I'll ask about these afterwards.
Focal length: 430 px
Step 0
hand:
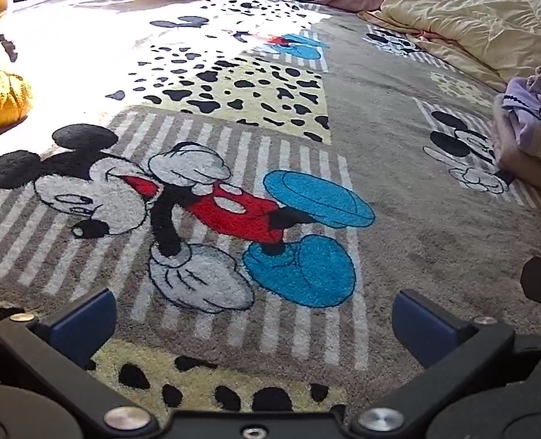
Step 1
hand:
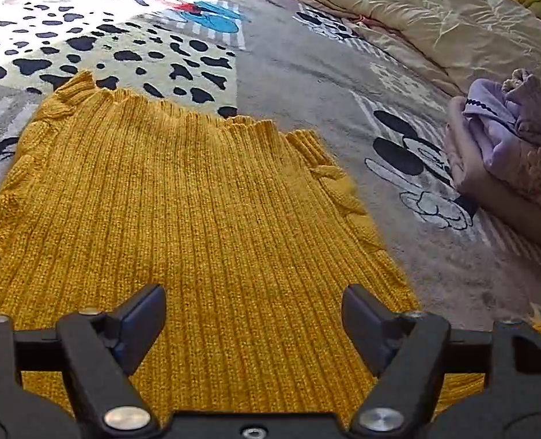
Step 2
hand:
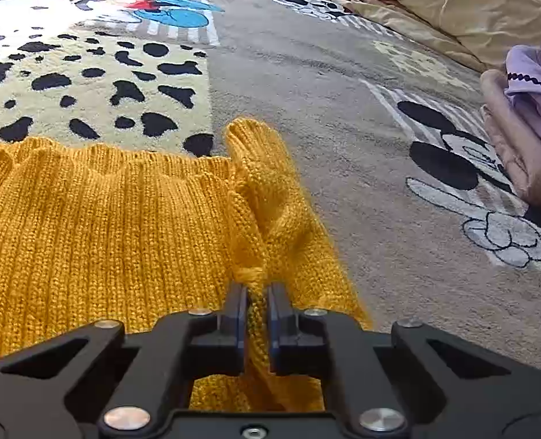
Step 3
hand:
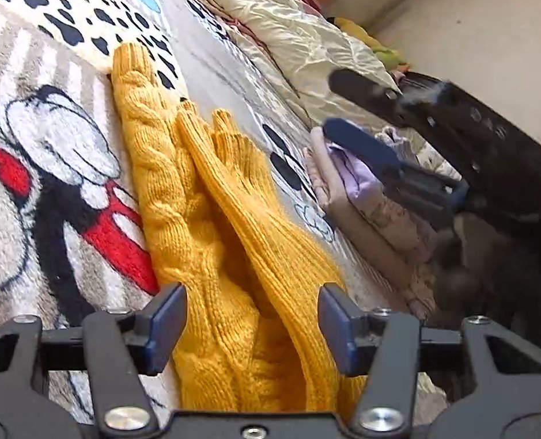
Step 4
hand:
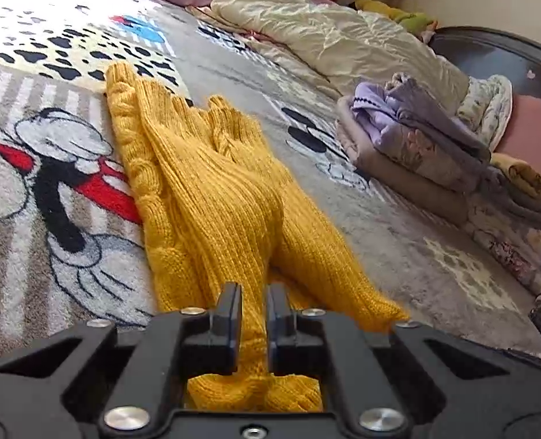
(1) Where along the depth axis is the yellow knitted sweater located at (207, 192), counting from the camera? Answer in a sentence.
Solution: The yellow knitted sweater located at (207, 192) has a depth from the camera of 0.263 meters.
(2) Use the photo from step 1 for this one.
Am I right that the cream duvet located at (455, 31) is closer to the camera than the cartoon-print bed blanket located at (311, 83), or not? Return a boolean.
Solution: false
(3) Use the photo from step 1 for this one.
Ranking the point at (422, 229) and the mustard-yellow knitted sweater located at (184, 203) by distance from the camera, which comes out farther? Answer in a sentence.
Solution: Of the two, the point at (422, 229) and the mustard-yellow knitted sweater located at (184, 203), the farther is the point at (422, 229).
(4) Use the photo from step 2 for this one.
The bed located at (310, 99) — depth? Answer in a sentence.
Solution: The distance from the camera to the bed located at (310, 99) is 0.364 meters.
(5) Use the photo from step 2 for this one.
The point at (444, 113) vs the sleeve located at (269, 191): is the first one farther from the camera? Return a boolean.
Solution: true
